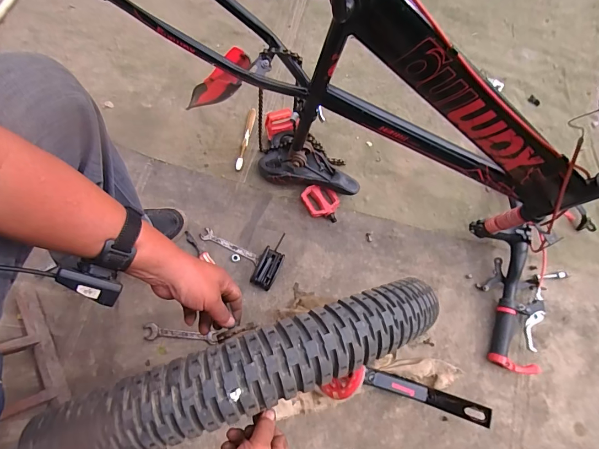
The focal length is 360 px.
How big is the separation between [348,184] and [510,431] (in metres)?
0.571

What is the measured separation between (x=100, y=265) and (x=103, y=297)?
4.8cm

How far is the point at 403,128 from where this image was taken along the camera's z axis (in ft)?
1.967

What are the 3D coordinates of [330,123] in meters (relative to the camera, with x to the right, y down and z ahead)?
(0.071, -0.248, 0.899)

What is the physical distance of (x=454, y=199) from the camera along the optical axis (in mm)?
881

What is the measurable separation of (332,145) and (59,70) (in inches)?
24.46

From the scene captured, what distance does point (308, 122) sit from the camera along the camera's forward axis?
667mm

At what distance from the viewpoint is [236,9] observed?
0.552 m

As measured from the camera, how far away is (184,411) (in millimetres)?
240

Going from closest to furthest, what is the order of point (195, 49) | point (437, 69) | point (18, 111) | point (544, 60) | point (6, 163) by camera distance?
point (6, 163)
point (18, 111)
point (437, 69)
point (195, 49)
point (544, 60)

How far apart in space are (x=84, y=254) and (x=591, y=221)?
0.985 m

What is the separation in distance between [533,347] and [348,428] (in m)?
0.400

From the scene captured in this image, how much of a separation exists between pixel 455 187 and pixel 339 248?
315 mm

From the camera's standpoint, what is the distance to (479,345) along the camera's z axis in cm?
78.5

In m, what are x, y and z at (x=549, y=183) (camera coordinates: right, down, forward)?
(0.400, -0.068, 0.635)

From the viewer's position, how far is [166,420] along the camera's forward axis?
23.9 centimetres

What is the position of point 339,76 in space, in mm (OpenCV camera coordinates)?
(100, -393, 975)

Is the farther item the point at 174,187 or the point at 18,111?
the point at 174,187

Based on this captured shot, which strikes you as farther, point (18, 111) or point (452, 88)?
point (452, 88)

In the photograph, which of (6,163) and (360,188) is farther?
(360,188)

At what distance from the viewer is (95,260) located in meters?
0.371

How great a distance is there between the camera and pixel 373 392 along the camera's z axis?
73.1 centimetres

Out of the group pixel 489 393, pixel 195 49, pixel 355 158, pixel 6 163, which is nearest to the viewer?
pixel 6 163
